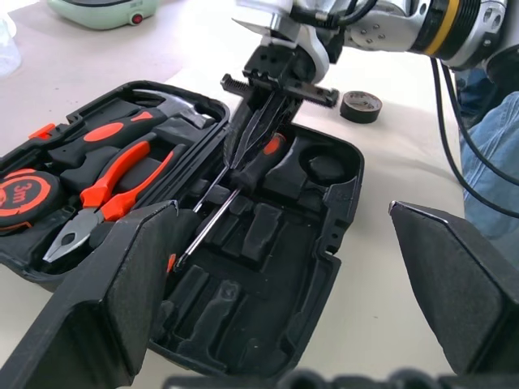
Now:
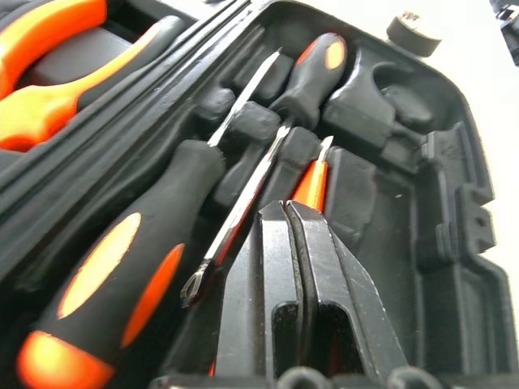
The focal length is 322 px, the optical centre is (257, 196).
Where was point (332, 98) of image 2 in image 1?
[267, 173]
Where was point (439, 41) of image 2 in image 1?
[378, 110]
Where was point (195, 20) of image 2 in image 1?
[193, 142]
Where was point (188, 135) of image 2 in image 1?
[184, 206]
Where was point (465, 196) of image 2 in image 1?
[332, 222]
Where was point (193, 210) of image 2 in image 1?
[181, 240]
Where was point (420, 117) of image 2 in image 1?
[332, 175]
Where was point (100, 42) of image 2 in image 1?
[147, 164]
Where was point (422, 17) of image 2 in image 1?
[370, 92]
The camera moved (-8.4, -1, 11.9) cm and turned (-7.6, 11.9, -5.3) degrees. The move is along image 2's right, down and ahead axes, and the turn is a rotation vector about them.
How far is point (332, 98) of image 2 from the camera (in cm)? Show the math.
Match in image 1: (267, 173)
Lens distortion: small
With the camera's turn undone = (267, 173) rotated by (7.6, -11.9, 5.3) degrees = (203, 127)
Shift in x = 203 − 332 = -129 px
Pixels from centre = 203 − 257 = -54 px
Depth = (focal length × move right − pixels from centre × move ahead) ÷ shift = (322 × (-8.4) − (-54) × 11.9) ÷ (-129) = (-2704.8 − (-642.6)) ÷ (-129) = -2062.2 ÷ (-129) = 16.0 cm
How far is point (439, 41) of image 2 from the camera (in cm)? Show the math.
Match in image 1: (378, 110)
Lens distortion: small
With the camera's turn undone = (378, 110) rotated by (7.6, -11.9, 5.3) degrees = (319, 77)
Shift in x = 319 − 439 = -120 px
Pixels from centre = 319 − 257 = 62 px
Depth = (focal length × move right − pixels from centre × move ahead) ÷ shift = (322 × (-8.4) − 62 × 11.9) ÷ (-120) = (-2704.8 − 737.8) ÷ (-120) = -3442.6 ÷ (-120) = 28.7 cm
